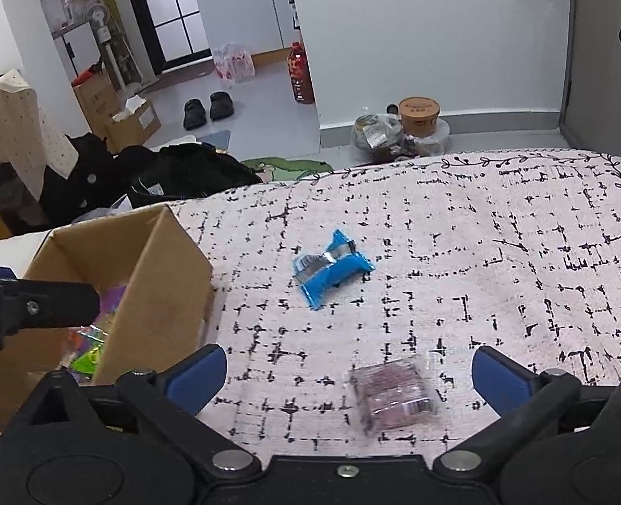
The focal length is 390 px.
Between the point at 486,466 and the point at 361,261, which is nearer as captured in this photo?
the point at 486,466

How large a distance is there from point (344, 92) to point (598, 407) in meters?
1.365

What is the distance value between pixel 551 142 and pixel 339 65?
0.808 m

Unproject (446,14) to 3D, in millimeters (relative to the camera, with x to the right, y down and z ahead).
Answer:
(418, -774, 1028)

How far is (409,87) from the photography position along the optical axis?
124.1 centimetres

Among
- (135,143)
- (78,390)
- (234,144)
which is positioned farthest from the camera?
(135,143)

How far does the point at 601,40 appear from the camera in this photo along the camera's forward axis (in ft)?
2.591

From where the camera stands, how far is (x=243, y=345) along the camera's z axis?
294mm

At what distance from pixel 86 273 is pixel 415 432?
333 mm

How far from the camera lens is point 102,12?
2.251 meters

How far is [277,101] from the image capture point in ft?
5.889

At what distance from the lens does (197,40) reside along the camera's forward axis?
2673 millimetres

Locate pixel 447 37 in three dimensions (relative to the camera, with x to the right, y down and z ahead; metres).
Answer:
(0.434, -0.713, 1.084)

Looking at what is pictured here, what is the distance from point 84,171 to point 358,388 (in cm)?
142.5

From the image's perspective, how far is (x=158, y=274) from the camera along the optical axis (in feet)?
0.843

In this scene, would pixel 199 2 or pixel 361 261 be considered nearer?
pixel 361 261

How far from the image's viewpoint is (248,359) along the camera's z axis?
28.4 cm

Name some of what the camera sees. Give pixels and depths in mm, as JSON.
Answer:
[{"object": "small pinkish-brown packet", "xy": [394, 395], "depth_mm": 213}, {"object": "blue packet", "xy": [331, 268], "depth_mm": 298}, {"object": "box", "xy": [154, 286], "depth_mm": 250}]
